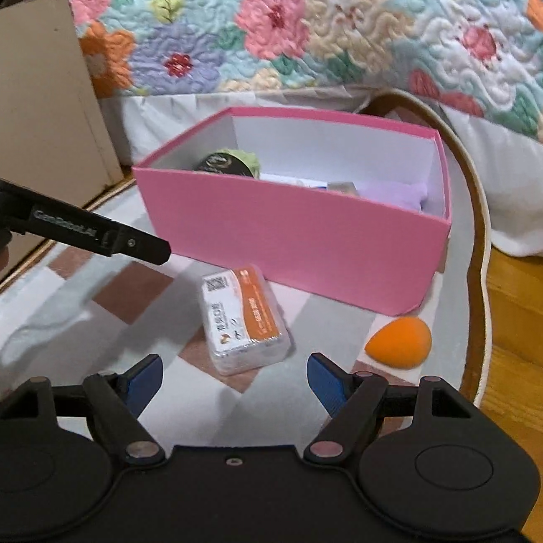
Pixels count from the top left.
**To swap the orange-white packet at column 242, row 318 and the orange egg-shaped sponge, which way should someone at the camera slide the orange-white packet at column 242, row 318, left or right?**
right

**If the centre marker had to be moved to sit on the orange egg-shaped sponge, should the marker go left or right?**
right

